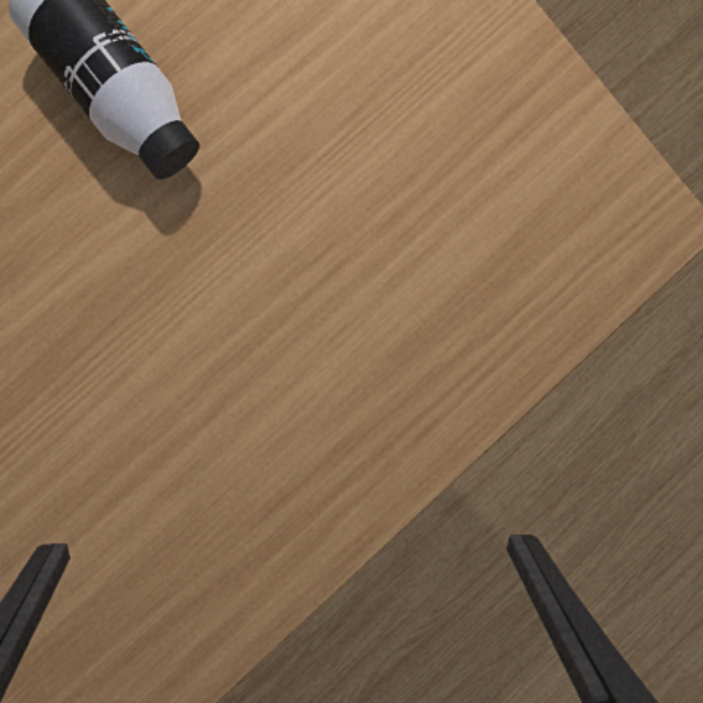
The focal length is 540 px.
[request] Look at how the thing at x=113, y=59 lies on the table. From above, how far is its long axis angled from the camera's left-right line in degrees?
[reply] ~52 degrees
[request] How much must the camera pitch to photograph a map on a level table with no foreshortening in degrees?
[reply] ~9 degrees
